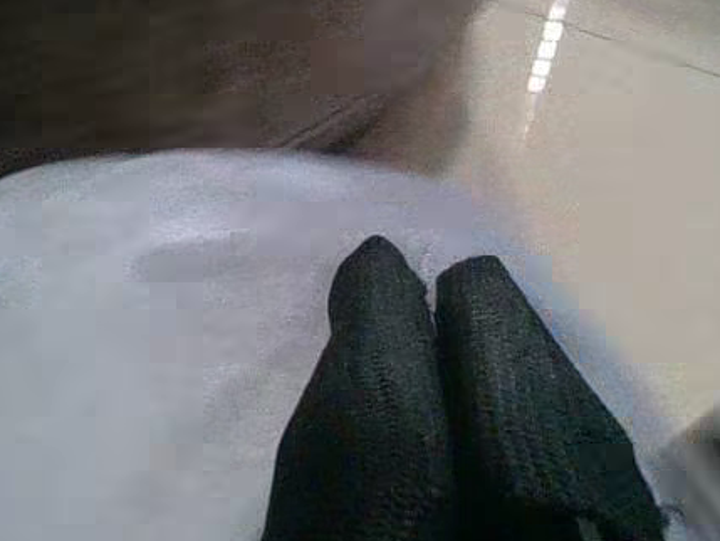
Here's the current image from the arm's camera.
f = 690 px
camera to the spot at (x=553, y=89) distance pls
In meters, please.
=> Somewhere near 0.801 m.
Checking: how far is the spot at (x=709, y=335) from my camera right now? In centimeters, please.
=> The depth is 58.7 cm.
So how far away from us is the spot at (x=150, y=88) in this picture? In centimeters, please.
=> Maybe 25.4 cm.
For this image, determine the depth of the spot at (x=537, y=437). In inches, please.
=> Estimated at 2.4 in.
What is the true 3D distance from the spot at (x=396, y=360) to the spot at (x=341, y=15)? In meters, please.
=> Straight line: 0.271 m.
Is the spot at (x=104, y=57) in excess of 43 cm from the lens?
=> nope
